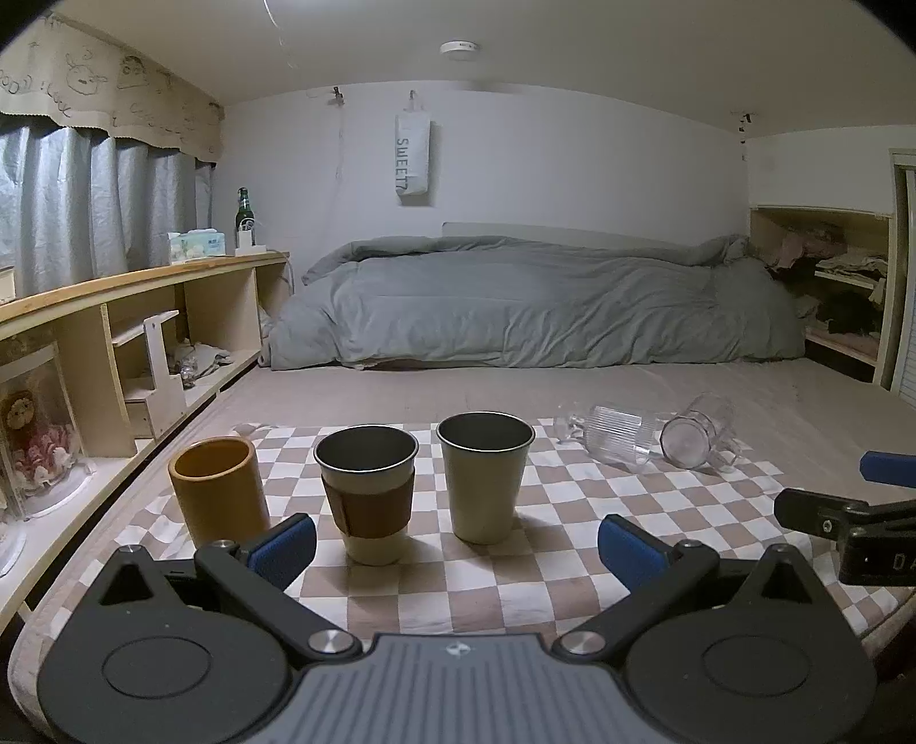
To carry the mug over to the orange cup seen at (218, 487), should the arm head toward the left side of the frame?
Answer:
Yes.
From the camera's view, which side of the steel cup seen at (485, 475) faces away from the mug, right or left, so a sideways reach there won't hit the mug?
Answer:
Left.
If the arm swaps the places of the steel cup seen at (485, 475) and the orange cup seen at (218, 487), which way does the orange cup seen at (218, 487) travel in the image, left or right?
Answer:
Right.
